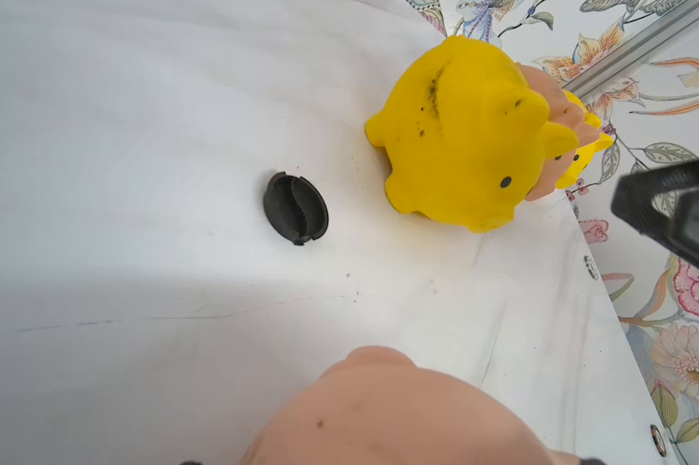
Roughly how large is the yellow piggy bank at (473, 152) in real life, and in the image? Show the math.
True span ≈ 10.5 cm
Opposite edges: (396, 83), (523, 198)
Span in the image = √((523 − 396)² + (198 − 83)²) = 171 px
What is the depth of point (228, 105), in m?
0.19
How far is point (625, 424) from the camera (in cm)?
46.2
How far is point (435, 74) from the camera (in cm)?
22.3
